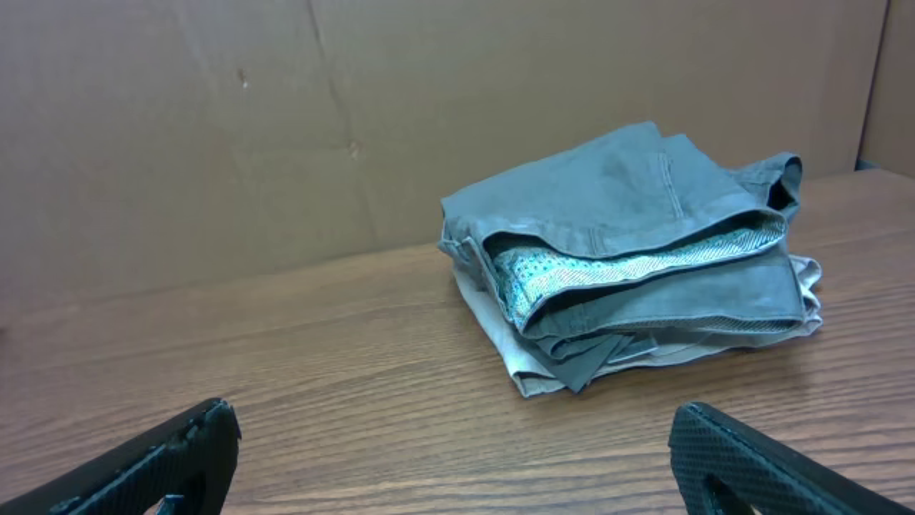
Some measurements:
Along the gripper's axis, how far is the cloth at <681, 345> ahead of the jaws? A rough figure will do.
20 cm in the pointing direction.
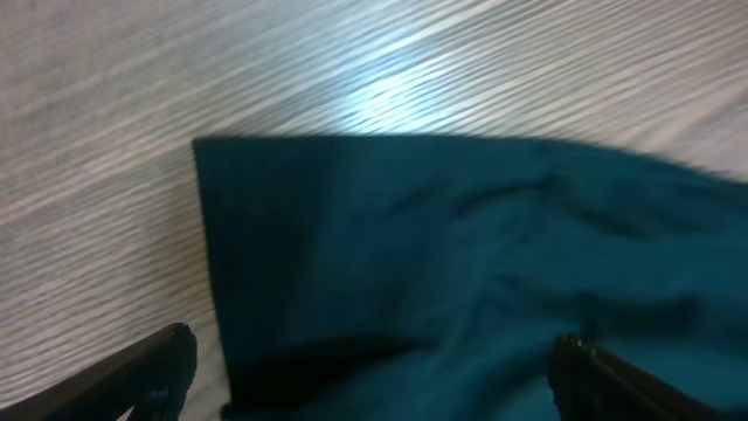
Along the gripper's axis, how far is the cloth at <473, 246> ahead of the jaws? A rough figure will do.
11 cm in the pointing direction.
